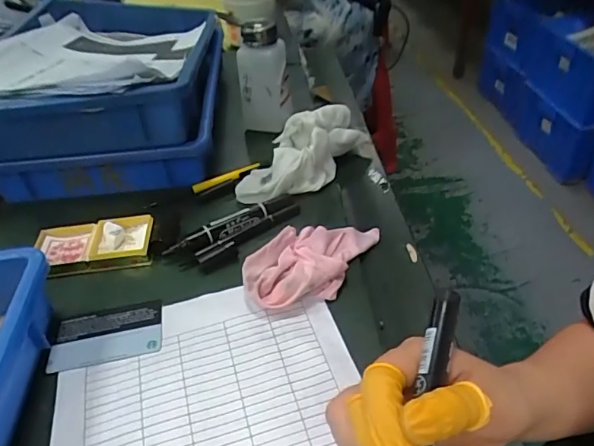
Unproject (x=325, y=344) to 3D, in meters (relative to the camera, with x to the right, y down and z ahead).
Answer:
(0.022, 0.092, 0.360)

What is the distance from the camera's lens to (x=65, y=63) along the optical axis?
21.88 inches

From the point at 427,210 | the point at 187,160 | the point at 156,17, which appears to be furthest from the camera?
the point at 427,210

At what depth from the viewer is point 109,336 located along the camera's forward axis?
377 mm

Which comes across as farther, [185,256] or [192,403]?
[185,256]

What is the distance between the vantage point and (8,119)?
16.92 inches

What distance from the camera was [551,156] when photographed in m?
1.645

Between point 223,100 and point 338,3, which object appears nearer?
point 223,100

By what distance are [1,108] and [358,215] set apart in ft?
1.113

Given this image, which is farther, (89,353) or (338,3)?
(338,3)

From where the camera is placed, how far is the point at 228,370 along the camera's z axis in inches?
13.74

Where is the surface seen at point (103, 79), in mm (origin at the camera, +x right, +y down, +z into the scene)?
(-181, -134, 446)

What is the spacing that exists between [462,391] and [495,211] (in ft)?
4.799

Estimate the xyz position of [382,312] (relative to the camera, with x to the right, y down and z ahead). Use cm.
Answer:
(7.1, 7.4, 39.2)

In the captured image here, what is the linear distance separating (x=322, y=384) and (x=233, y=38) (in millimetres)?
625

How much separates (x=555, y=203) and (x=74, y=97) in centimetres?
153.5

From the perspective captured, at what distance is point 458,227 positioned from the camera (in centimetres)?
150.2

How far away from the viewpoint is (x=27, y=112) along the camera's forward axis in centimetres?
42.9

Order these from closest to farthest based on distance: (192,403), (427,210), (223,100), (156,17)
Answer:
(192,403) → (223,100) → (156,17) → (427,210)

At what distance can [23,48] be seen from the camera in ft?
1.820

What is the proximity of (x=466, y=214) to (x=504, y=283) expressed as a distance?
11.56 inches

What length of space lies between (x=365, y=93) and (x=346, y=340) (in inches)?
52.11

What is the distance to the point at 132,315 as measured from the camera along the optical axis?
15.41 inches
